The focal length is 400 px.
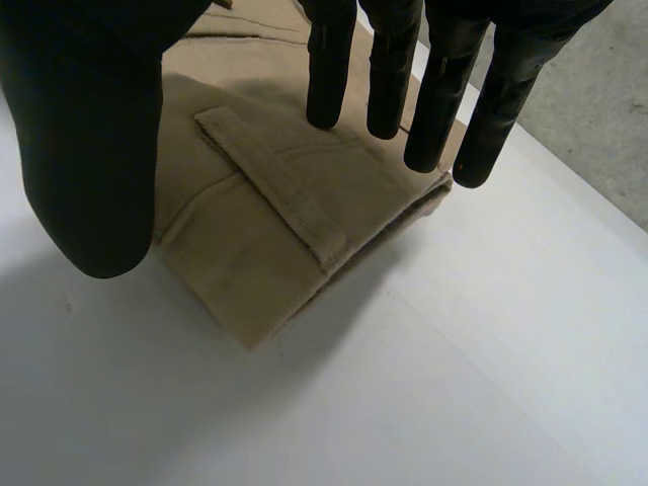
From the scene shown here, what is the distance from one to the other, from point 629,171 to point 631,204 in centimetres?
4.9

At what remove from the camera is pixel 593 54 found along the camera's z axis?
531 mm

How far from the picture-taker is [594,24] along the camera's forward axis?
0.520m

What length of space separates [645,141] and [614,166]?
0.046m

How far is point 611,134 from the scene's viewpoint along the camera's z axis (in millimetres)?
557

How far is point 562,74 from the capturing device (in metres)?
0.556

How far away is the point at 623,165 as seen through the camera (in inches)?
22.21

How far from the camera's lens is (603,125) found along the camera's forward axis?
55.6 centimetres

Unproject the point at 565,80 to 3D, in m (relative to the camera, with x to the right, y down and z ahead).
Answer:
(0.346, -0.225, 0.558)

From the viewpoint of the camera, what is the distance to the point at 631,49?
512 mm

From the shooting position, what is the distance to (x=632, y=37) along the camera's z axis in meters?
0.507

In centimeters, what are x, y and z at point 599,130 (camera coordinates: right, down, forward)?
(39.7, -15.6, 56.1)

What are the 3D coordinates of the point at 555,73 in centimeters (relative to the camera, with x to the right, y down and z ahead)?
(33.3, -23.6, 56.0)

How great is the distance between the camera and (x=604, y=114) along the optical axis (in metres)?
0.552
